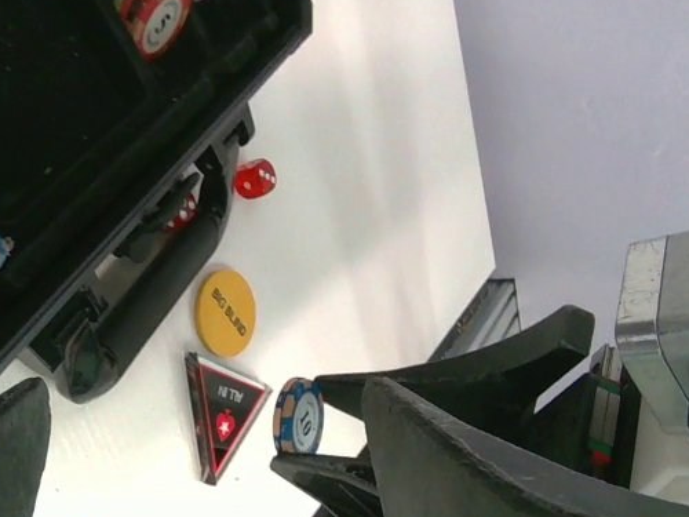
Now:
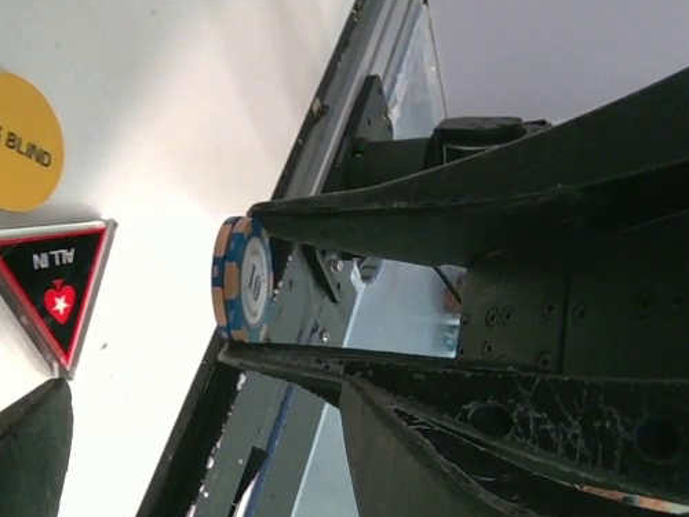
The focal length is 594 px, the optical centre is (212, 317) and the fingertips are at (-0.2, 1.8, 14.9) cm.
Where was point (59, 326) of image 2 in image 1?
[219, 442]
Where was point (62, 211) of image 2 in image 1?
[243, 368]
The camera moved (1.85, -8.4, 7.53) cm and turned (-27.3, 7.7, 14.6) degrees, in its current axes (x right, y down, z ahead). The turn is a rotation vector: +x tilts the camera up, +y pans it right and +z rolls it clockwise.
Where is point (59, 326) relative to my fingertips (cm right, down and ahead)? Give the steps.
Same point in image 1: (219, 442)
Lens distortion: small
With the camera's turn undone = (219, 442) rotated by (27.3, -7.7, -14.6) degrees = (133, 160)
Parallax in y = 160 - 326 = -166 px
Pixels from centre = 160 - 317 = -157 px
Depth = (focal length × move down - pixels from centre × move ahead) / parallax = (594 × (-8.4) - (-157) × 7.53) / (-166) = (-4989.6 - (-1182.21)) / (-166) = -3807.39 / (-166) = 22.9 cm
Right of the camera = (x - centre x) × depth / focal length = (59 - 212) × 22.9 / 594 = -5.9 cm
Down from the camera = (y - centre y) × depth / focal length = (326 - 317) × 22.9 / 594 = 0.3 cm
Offset = (right, down, depth) - fingertips = (-5.9, 0.3, 22.9) - (-0.2, 1.8, 14.9) = (-5.7, -1.5, 8.0) cm
Would closing now pinch that exact spot? no
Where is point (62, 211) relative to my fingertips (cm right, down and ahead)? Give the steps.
Same point in image 1: (243, 368)
Lens distortion: small
With the camera's turn undone = (243, 368) rotated by (27.3, -7.7, -14.6) degrees = (136, 75)
Parallax in y = 75 - 211 = -136 px
Pixels from centre = 75 - 317 = -242 px
Depth = (focal length × move down - pixels from centre × move ahead) / parallax = (594 × (-8.4) - (-242) × 7.53) / (-136) = (-4989.6 - (-1822.26)) / (-136) = -3167.34 / (-136) = 23.3 cm
Right of the camera = (x - centre x) × depth / focal length = (62 - 212) × 23.3 / 594 = -5.9 cm
Down from the camera = (y - centre y) × depth / focal length = (211 - 317) × 23.3 / 594 = -4.2 cm
Offset = (right, down, depth) - fingertips = (-5.9, -4.2, 23.3) - (-0.2, 1.8, 14.9) = (-5.7, -6.0, 8.4) cm
Would closing now pinch that exact spot? no
